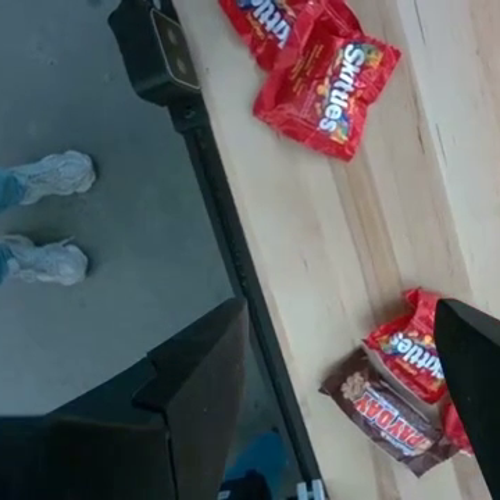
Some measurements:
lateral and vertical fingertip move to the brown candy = 4.6 centimeters right / 16.5 centimeters down
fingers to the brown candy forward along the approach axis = 14.7 centimeters
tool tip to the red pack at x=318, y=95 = 21.0 centimeters
